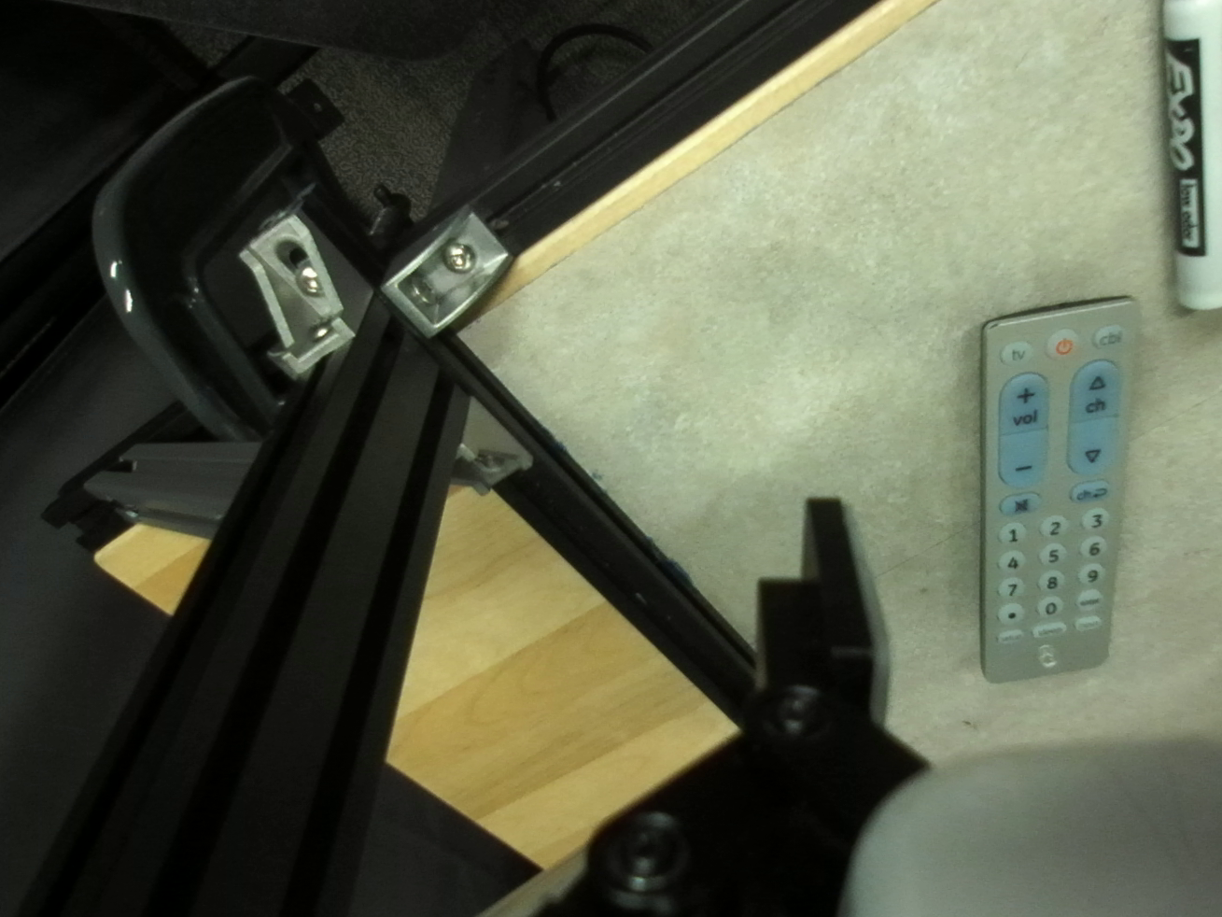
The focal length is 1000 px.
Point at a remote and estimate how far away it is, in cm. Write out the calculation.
Location: (1057, 505)
Edge pixels: (981, 489), (1122, 490)
Size in pixels = sqrt((1122 - 981)^2 + (490 - 489)^2) = 141 px
Real size: about 4.8 cm
Depth = focal length * real size / size in pixels = 1000 * 4.8 / 141 = 34.0 cm
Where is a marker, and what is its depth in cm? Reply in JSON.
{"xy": [1204, 169], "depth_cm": 28.0}
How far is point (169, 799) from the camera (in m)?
0.15
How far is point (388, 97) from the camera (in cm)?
110.6
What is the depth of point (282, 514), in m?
0.20
